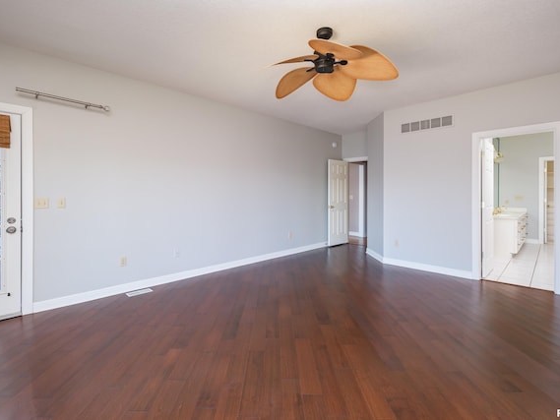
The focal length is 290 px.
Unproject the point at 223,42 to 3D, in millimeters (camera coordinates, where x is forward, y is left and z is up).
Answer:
(2769, 543, 1614)

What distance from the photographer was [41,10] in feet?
7.41

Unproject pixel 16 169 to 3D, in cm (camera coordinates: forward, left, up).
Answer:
(285, 266, 41)

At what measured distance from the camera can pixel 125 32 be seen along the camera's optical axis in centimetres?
259

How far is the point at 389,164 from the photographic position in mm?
5107

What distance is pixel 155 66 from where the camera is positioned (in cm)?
326

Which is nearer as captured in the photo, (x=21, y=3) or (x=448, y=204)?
(x=21, y=3)

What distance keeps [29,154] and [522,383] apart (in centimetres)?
457

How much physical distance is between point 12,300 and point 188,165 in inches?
97.8

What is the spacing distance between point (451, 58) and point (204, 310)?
3782mm

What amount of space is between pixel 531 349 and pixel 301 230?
4.19m

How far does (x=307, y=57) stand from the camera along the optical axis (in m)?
2.36

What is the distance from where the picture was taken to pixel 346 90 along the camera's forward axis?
2.84 m

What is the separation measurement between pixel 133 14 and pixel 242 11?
90 centimetres

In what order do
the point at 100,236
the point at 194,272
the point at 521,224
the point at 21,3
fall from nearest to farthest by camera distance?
the point at 21,3
the point at 100,236
the point at 194,272
the point at 521,224

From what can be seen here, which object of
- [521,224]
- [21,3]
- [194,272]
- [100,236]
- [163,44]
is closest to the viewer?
[21,3]

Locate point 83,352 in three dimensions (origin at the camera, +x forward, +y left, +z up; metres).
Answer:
(2.22, 1.54, -1.11)

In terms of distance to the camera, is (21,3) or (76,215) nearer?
(21,3)

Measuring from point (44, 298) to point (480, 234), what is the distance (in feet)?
18.3

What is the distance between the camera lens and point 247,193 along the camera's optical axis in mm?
5078

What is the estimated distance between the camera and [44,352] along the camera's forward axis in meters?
2.22

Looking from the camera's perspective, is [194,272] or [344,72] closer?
[344,72]

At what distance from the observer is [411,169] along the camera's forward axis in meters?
4.83
